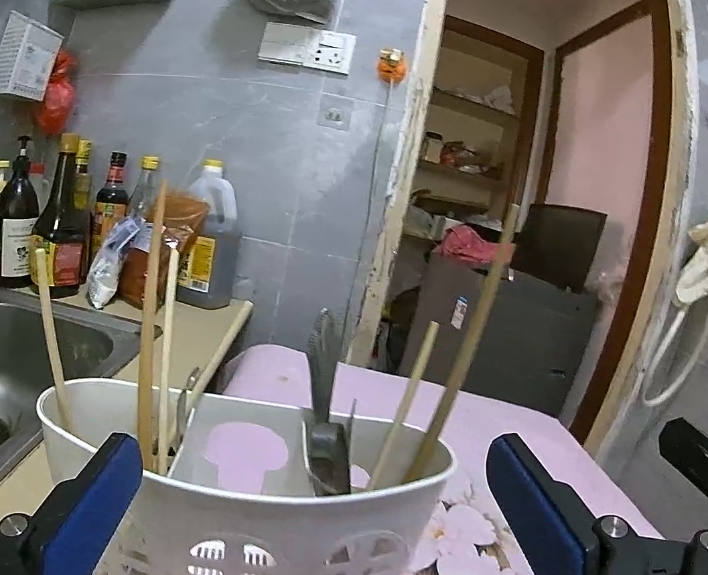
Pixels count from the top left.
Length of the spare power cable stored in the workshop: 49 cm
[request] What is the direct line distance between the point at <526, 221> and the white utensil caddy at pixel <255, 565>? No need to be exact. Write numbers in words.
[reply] One hundred seventy-six centimetres.
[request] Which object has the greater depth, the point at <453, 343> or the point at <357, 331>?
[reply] The point at <453, 343>.
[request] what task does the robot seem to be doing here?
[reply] Picking or placing utensils
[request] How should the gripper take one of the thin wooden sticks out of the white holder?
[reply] Grip it gently near the top and lift it along its length so it doesn't snap or tip the holder.
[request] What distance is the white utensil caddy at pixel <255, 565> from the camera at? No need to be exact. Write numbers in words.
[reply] Thirteen centimetres.
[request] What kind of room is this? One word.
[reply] Kitchen
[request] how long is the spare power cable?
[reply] 49 cm
